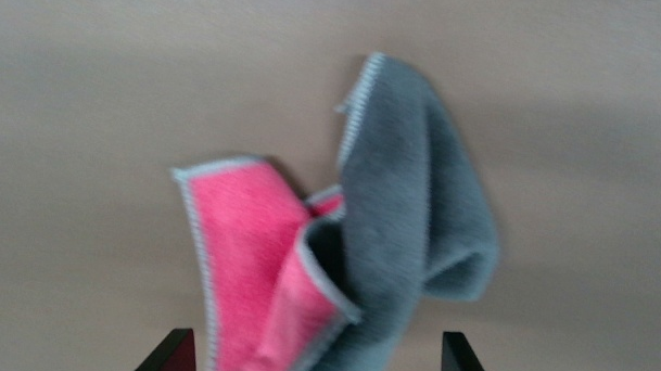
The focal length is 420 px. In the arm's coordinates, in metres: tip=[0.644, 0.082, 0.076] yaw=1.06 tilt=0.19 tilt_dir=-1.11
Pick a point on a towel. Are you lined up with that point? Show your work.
Towel: at (317, 283)
Spot straight below the gripper: (322, 339)
Gap right in the picture: about -0.003 m
Gap up in the picture: about 0.018 m
Picture right, in the arm's axes = (cos(yaw), sin(yaw)) = (cos(1.06), sin(1.06)) = (0.489, 0.872)
Picture up, in the arm's axes = (-sin(yaw), cos(yaw)) = (-0.872, 0.489)
Move = gap right * picture right + gap up * picture up = -0.003 * (0.489, 0.872) + 0.018 * (-0.872, 0.489) = (-0.017, 0.006) m
Target = tip + move = (0.644, 0.082) + (-0.017, 0.006) = (0.627, 0.088) m
Distance to move = sqrt((-0.017)^2 + 0.006^2) = 0.018 m
Lined up (within 0.02 m)? 0.018 < 0.02, so yes
